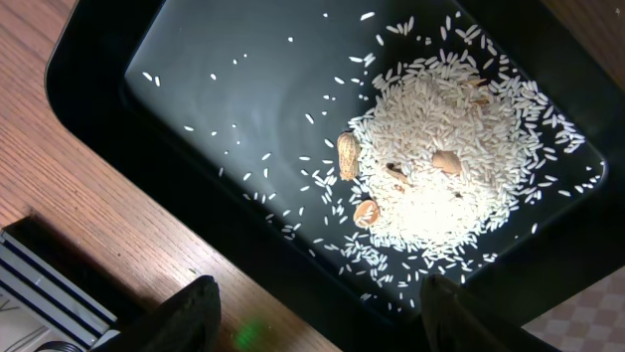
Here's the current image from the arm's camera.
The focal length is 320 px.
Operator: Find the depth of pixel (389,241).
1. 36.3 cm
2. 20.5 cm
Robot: 2
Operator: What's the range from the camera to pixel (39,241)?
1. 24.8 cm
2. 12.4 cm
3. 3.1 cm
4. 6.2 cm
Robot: 1
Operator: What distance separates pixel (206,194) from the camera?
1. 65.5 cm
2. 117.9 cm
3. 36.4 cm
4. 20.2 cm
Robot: 4
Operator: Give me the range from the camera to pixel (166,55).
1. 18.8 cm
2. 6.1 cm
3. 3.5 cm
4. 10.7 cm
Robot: 1
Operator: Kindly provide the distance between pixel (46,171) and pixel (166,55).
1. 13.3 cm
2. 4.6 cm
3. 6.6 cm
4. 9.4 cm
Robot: 1
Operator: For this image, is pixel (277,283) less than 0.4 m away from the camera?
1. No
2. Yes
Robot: 2
